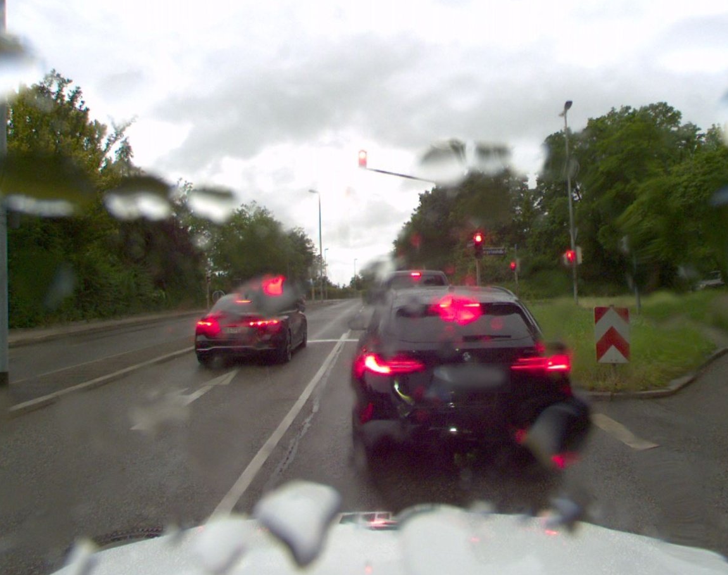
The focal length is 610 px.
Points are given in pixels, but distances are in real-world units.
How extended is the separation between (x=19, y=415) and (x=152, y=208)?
31.9 m

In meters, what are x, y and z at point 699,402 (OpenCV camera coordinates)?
(4.04, 1.36, 7.26)

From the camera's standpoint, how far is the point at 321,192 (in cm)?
5699

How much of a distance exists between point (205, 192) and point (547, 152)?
41.4m

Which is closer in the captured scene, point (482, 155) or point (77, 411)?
point (77, 411)

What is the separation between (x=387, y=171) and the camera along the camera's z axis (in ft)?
66.7

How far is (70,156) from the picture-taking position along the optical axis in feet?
88.8

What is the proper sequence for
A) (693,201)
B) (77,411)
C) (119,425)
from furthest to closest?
(693,201) > (77,411) > (119,425)

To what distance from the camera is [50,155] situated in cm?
2648

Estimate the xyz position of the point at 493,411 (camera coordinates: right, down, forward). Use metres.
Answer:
(1.02, 0.96, 4.80)

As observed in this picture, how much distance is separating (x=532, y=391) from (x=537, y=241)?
50.2 metres

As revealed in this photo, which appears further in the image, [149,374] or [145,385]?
[149,374]

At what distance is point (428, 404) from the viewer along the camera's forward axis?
487cm

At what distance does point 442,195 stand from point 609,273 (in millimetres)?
23779

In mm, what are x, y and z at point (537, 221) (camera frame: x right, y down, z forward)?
(14363, -5422, 50033)

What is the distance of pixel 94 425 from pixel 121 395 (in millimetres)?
2041

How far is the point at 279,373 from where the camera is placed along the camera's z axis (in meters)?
11.6

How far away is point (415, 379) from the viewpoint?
4939 mm

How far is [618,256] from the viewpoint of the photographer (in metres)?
47.7

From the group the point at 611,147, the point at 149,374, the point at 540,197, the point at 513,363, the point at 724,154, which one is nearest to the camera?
the point at 513,363

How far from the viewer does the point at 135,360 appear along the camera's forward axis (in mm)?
12612

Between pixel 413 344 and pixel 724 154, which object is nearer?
pixel 413 344

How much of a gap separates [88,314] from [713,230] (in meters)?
27.5
